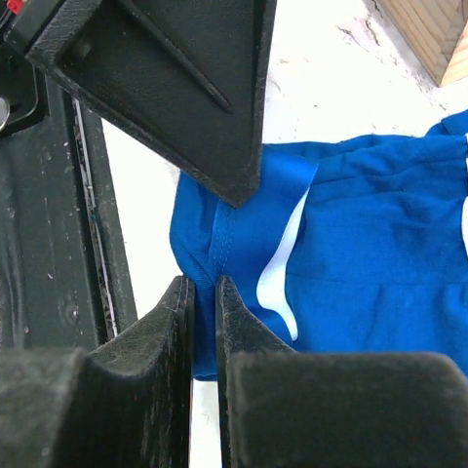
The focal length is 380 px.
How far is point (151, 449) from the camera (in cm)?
6.6
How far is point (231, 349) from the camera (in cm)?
7.9
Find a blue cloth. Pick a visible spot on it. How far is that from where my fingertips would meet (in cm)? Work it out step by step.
Where the fingertips would meet: at (207, 287), depth ≈ 14.9 cm
Blue cloth: at (380, 275), depth ≈ 14.5 cm
Ahead = object depth − fingertip depth = 14.5 − 14.9 = -0.4 cm
Right of the fingertips ≈ 6.6 cm
Down from the fingertips ≈ -0.5 cm
Straight-line distance = √(ahead² + right² + down²) = √((-0.4)² + 6.6² + (-0.5)²) = 6.6 cm
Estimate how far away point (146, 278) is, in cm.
18.9
